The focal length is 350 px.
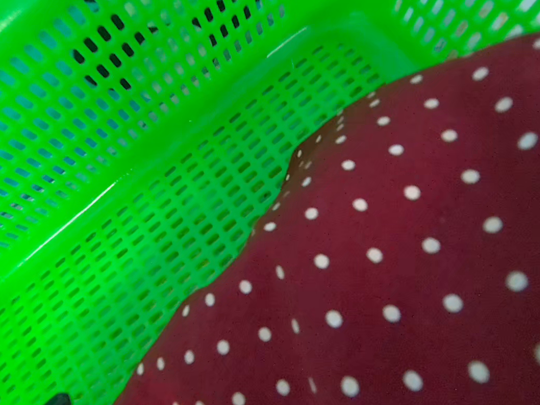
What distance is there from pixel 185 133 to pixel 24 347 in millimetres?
150

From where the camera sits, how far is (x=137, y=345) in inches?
7.06

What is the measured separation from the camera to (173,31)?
165 millimetres

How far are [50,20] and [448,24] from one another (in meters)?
0.180

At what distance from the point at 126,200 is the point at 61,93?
0.067 m

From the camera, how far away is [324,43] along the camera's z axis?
8.22 inches

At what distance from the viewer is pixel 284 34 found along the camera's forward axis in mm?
206

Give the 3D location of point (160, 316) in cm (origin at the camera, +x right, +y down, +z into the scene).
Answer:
(-6.1, 5.9, 18.5)

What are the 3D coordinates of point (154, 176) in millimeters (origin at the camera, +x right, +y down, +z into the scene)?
(-69, -15, 201)

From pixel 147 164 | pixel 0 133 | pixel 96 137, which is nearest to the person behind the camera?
pixel 0 133

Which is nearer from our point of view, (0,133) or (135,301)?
(0,133)

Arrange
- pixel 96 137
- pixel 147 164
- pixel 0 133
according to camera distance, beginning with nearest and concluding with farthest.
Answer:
pixel 0 133 < pixel 96 137 < pixel 147 164

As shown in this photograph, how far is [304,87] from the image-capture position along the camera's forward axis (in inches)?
8.01

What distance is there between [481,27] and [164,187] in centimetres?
17.1

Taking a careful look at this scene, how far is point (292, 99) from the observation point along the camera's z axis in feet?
0.665

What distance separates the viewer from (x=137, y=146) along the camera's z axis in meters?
0.191

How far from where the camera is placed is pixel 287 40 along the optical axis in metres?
0.209

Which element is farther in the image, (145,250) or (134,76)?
(145,250)

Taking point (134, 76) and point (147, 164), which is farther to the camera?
point (147, 164)

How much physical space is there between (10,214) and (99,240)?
0.047 meters

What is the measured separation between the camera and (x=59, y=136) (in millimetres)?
160

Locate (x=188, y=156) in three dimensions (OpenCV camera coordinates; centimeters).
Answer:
(-4.9, -2.5, 20.3)

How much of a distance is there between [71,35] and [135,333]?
13.9cm
